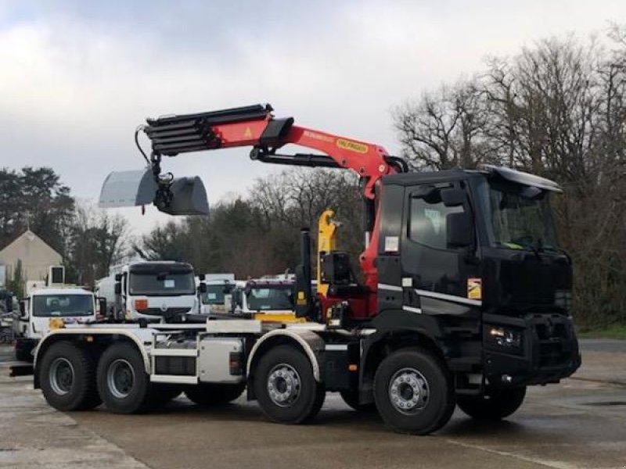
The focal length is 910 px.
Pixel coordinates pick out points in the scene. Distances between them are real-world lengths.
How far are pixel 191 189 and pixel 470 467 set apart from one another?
23.8 feet

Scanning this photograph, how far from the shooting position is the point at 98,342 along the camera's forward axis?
14336 mm

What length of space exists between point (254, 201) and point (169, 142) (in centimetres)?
5895

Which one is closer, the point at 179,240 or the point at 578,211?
the point at 578,211

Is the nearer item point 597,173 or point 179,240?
point 597,173

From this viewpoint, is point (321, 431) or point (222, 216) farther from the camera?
point (222, 216)

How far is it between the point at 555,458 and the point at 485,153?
1351 inches

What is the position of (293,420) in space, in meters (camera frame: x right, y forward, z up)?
(-0.26, 11.96, -2.45)

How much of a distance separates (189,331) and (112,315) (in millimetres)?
13256

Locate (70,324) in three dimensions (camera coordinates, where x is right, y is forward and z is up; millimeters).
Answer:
(-3966, 14914, -1480)

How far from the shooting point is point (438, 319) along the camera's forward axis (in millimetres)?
10906

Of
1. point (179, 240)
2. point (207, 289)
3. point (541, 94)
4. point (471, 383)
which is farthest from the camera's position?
point (179, 240)

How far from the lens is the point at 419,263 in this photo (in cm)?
1115

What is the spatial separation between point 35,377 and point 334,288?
562 centimetres

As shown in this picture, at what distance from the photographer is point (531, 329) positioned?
415 inches

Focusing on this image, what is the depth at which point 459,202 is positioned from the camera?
35.5ft

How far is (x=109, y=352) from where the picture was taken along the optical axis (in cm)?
1389

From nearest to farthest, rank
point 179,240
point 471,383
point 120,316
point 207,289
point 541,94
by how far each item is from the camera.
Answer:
point 471,383 < point 120,316 < point 207,289 < point 541,94 < point 179,240

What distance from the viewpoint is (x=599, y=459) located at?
9469 millimetres

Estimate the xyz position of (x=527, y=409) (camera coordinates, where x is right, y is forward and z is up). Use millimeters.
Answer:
(3329, 14117, -2723)

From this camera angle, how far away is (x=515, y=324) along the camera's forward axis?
1054 centimetres

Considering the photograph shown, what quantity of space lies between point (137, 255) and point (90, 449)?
168 feet

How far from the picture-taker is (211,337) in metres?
13.1
